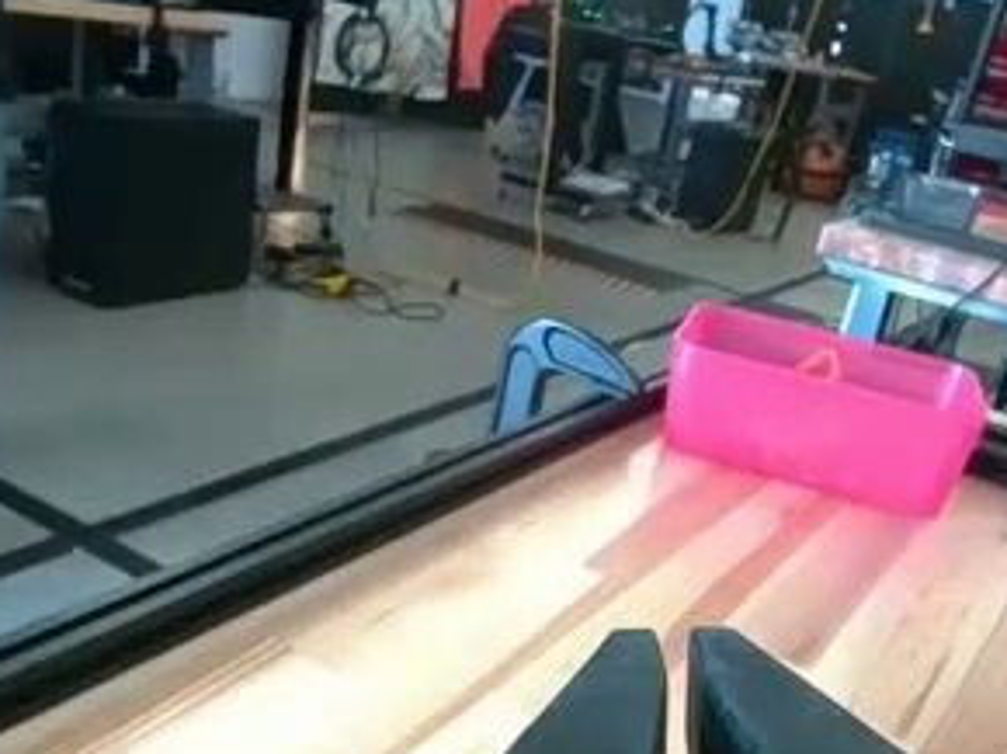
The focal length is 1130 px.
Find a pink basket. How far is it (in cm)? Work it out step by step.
Location: (845, 415)
Edge pixels: (672, 373), (975, 450)
Apparent span = √((975 − 672)² + (450 − 373)²) = 313 px
Real span ≈ 17.6 cm
Depth = focal length × real span / apparent span = 1130 × 17.6 / 313 = 63.5 cm
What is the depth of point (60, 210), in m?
3.34
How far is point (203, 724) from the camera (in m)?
0.36
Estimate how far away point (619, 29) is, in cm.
478.4
